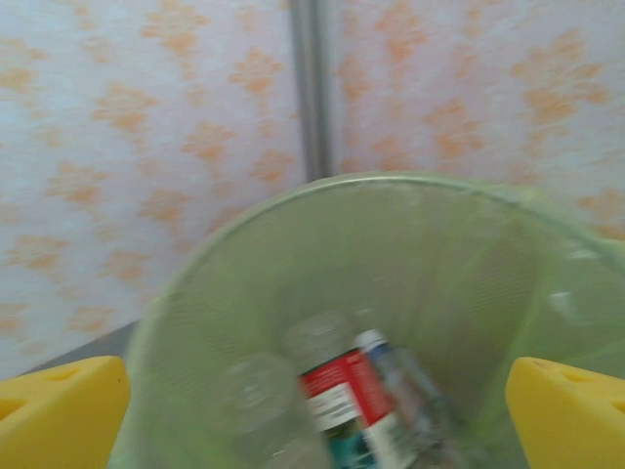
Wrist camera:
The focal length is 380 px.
Direction to move the gripper sideways, toward the red-white labelled bottle near <356, 396>: right.
The bin near <244, 225> reaches the red-white labelled bottle near <356, 396> after moving, by the camera's directions, 0.076 m right, 0.126 m down and 0.033 m forward.
